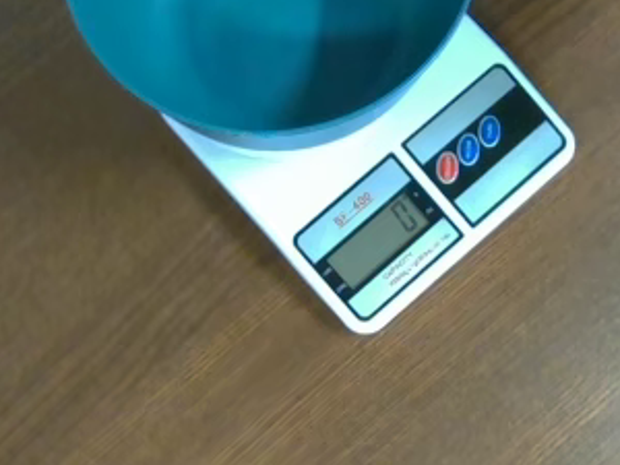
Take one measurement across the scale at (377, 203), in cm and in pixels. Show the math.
Actual size ≈ 15.3 cm
Edges: (265, 231), (489, 36)
Apparent size = √((489 − 265)² + (231 − 36)²) = 297 px
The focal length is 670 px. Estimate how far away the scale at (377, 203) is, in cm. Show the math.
Depth = focal length × actual size ÷ apparent size = 670 × 15.3 ÷ 297 = 34.5 cm
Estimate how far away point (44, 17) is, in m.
0.371
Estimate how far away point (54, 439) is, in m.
0.343
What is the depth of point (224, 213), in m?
0.356
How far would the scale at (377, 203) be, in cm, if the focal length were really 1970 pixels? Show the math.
Depth = focal length × actual size ÷ apparent size = 1970 × 15.3 ÷ 297 = 101.5 cm
